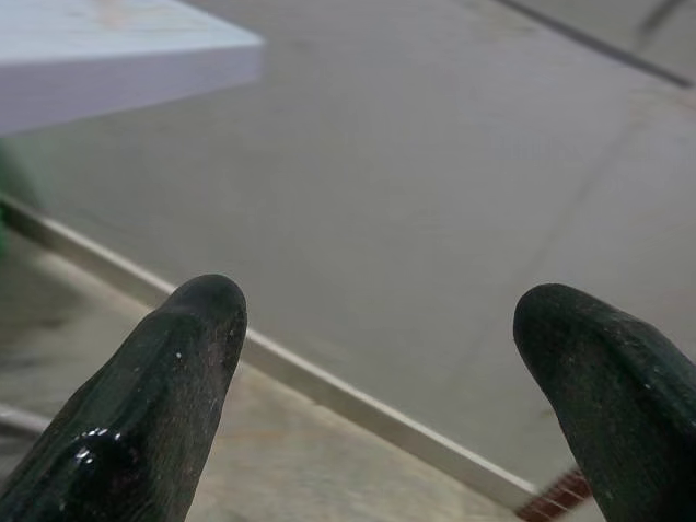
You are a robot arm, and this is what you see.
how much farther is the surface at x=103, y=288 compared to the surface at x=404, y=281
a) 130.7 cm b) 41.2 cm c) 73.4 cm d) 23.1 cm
d
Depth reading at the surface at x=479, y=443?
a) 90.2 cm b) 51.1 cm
a
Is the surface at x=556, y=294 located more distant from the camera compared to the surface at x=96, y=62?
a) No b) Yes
a
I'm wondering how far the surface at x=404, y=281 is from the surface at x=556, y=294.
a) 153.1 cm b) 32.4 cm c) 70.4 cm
c
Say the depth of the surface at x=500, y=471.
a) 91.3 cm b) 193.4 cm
a
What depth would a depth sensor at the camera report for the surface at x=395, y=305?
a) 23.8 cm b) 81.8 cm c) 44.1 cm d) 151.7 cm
b
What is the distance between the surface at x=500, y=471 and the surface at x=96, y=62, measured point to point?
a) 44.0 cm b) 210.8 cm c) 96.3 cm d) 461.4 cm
c
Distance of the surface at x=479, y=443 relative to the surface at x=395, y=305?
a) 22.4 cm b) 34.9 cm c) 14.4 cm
b
